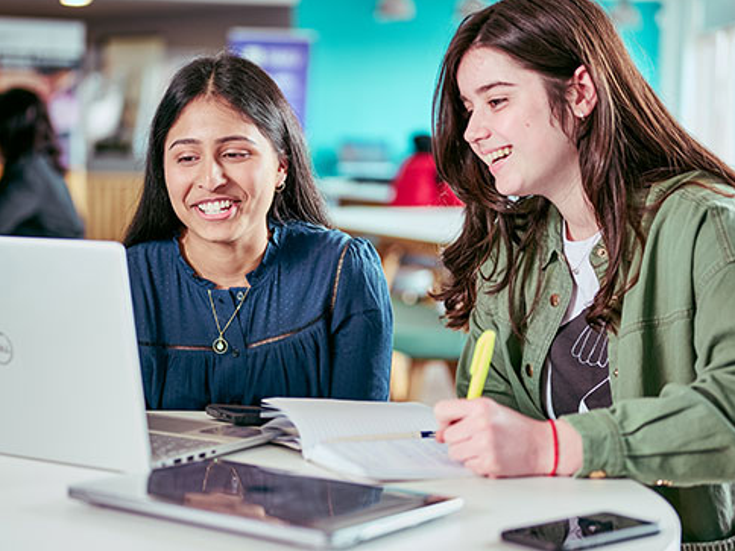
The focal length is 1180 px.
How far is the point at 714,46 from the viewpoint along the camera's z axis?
12064 mm

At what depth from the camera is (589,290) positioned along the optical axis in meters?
1.66

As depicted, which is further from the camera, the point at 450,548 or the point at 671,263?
the point at 671,263

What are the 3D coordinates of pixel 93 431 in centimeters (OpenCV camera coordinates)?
(-30, 17, 125)

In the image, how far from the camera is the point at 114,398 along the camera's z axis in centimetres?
120

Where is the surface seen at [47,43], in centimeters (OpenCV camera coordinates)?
(-294, -214, 1068)

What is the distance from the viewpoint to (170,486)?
1.17 meters

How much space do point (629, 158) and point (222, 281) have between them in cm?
72

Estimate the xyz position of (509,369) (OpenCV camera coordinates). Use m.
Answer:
(0.21, 0.14, 1.73)

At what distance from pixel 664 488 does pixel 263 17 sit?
11.4 m

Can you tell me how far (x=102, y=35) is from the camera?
13.2 m

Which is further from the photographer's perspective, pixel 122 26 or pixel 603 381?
pixel 122 26

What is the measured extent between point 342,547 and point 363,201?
9032 millimetres

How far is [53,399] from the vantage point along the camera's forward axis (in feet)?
4.12

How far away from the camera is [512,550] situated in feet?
3.48

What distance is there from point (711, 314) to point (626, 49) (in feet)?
1.40

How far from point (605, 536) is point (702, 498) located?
391mm

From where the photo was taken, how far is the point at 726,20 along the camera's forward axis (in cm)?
1090

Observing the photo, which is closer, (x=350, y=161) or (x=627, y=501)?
(x=627, y=501)

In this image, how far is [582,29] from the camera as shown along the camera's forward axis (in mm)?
1557

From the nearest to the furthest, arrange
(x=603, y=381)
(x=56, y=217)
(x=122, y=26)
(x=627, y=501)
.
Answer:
(x=627, y=501), (x=603, y=381), (x=56, y=217), (x=122, y=26)

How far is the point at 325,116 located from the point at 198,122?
1160 centimetres

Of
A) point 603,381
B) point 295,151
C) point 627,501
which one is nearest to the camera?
point 627,501
